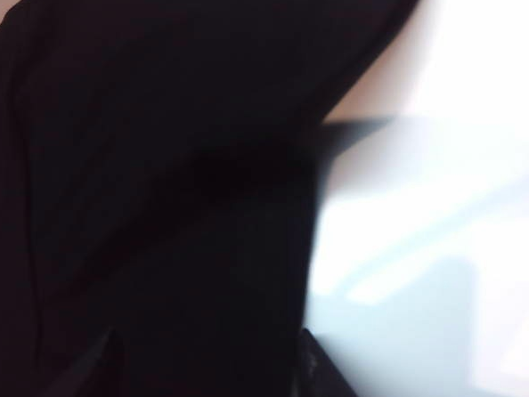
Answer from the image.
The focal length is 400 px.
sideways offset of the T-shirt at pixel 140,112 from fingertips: Left: 1.4 inches.
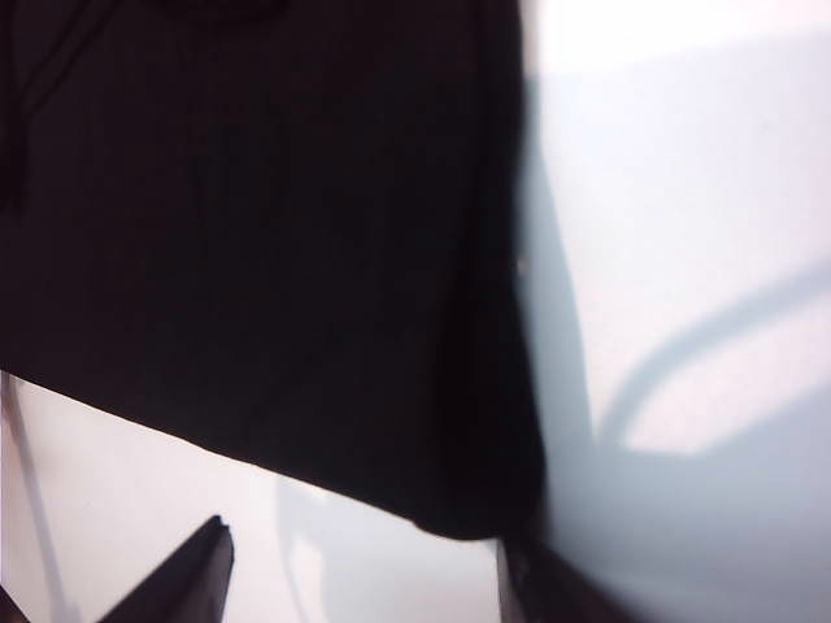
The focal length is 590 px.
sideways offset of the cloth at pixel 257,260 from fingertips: Left: 1.4 inches.
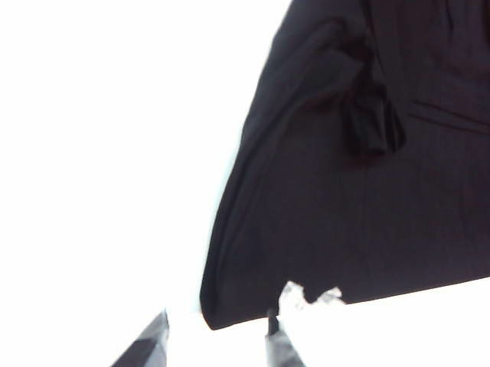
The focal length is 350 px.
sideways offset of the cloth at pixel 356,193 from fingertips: Right: 3.2 inches.
